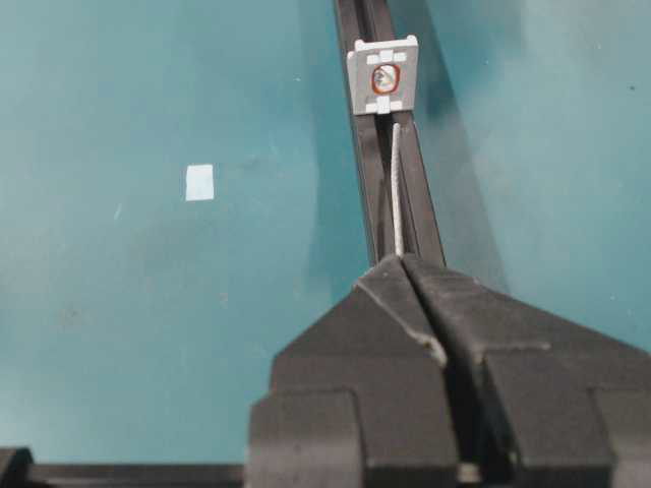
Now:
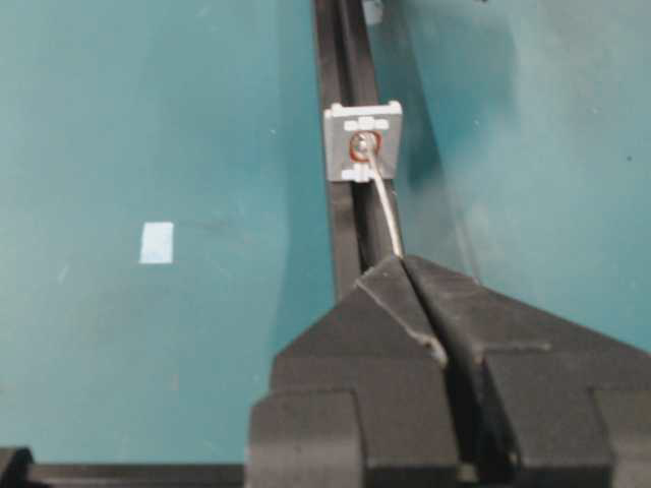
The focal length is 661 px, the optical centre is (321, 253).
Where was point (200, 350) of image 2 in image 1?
[245, 273]
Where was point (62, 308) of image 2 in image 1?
[119, 242]
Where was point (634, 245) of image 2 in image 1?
[636, 164]
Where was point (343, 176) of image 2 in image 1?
[367, 109]
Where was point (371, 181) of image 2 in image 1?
[392, 113]
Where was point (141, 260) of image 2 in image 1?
[186, 197]
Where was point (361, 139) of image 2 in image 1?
[382, 72]
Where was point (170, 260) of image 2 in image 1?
[212, 197]
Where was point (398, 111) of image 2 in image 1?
[414, 43]
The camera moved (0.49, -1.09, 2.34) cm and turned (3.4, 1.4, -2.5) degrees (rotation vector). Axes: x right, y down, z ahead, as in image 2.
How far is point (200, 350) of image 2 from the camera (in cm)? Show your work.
In image 1: (245, 273)
Lens distortion: small
With the camera's turn undone = (245, 273) rotated by (-3.4, -1.4, 2.5) degrees = (227, 309)
Shift in y = 309 - 350 = -41 px
Pixels from centre = 309 - 253 = 56 px
Depth = (focal length * move down - pixels from centre * move ahead) / shift = (661 * (-1.09) - 56 * 2.34) / (-41) = (-720.49 - 131.04) / (-41) = -851.53 / (-41) = 20.8 cm
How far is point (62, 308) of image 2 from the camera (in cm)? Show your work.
In image 1: (119, 242)
Lens distortion: small
With the camera's turn undone = (119, 242) rotated by (-3.4, -1.4, 2.5) degrees = (101, 272)
Shift in x = 101 - 62 = 39 px
Pixels from centre = 101 - 321 = -220 px
Depth = (focal length * move right - pixels from centre * move ahead) / shift = (661 * 0.49 - (-220) * 2.34) / 39 = (323.89 - (-514.8)) / 39 = 838.69 / 39 = 21.5 cm
